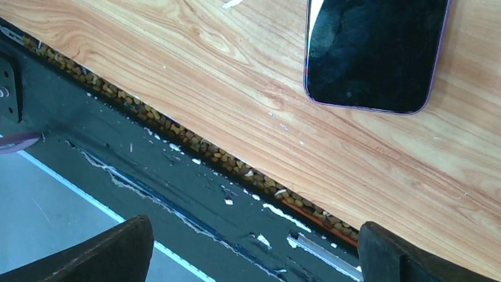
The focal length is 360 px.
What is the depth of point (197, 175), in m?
0.31
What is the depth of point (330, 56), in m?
0.20
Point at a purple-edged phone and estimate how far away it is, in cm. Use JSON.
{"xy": [378, 40], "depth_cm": 18.9}
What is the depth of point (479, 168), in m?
0.20
